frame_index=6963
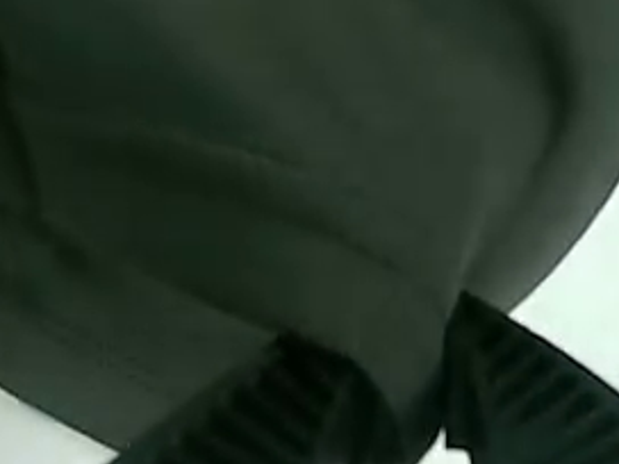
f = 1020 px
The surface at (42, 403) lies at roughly 23.0 centimetres from the camera.
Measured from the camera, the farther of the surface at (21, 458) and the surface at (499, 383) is the surface at (21, 458).
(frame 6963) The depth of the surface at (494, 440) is 10.2 centimetres.
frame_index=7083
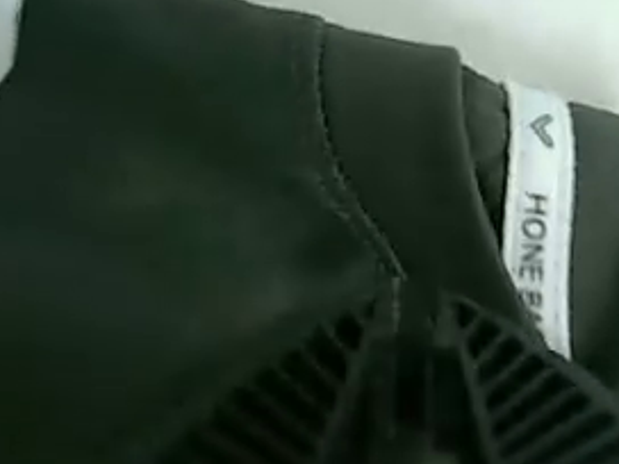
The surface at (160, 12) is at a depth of 15.9 centimetres.
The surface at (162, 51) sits 15.9 centimetres from the camera.
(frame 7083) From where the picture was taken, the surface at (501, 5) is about 16.7 centimetres away.
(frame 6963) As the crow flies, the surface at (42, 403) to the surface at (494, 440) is 14.8 centimetres.
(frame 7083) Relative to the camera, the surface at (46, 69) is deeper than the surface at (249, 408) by 5.5 centimetres.
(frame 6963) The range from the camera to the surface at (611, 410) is 10.4 centimetres.
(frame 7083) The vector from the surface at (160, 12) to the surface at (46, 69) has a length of 2.0 centimetres.
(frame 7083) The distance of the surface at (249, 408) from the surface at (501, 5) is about 8.9 centimetres.
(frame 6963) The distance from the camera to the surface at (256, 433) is 10.7 centimetres.
